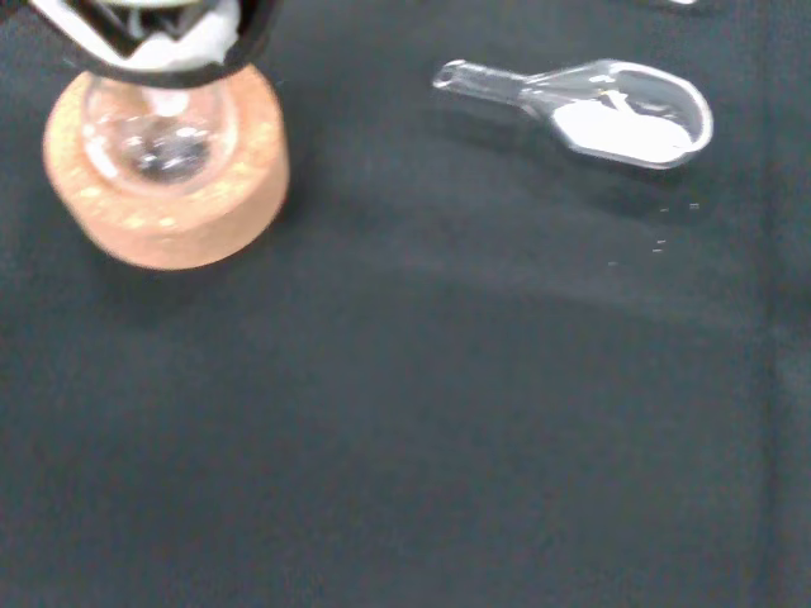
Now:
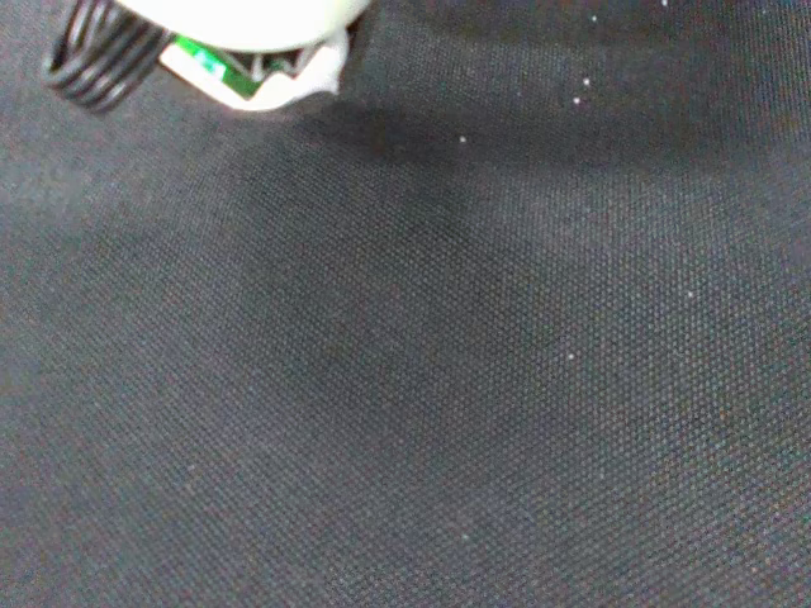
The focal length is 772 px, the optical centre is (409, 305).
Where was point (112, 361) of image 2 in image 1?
[476, 345]
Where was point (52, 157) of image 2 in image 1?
[425, 246]
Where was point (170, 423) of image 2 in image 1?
[505, 372]
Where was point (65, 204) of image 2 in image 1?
[437, 271]
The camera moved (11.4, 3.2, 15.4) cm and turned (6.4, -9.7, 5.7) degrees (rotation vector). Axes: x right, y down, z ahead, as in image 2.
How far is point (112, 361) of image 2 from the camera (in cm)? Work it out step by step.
In image 1: (476, 345)
Lens distortion: small
Corrected for the turn = (476, 345) rotated by (-6.4, 9.7, -5.7) degrees = (621, 421)
Shift in x = 621 - 112 = 509 px
Pixels from centre = 621 - 409 = 212 px
Depth = (focal length × move right - pixels from centre × move ahead) / shift = (772 × 11.4 - 212 × 15.4) / 509 = (8800.8 - 3264.8) / 509 = 5536 / 509 = 10.9 cm
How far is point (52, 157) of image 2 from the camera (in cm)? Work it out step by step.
In image 1: (425, 246)
Lens distortion: small
Corrected for the turn = (425, 246) rotated by (-6.4, 9.7, -5.7) degrees = (555, 324)
Shift in x = 555 - 52 = 503 px
Pixels from centre = 555 - 409 = 146 px
Depth = (focal length × move right - pixels from centre × move ahead) / shift = (772 × 11.4 - 146 × 15.4) / 503 = (8800.8 - 2248.4) / 503 = 6552.4 / 503 = 13.0 cm
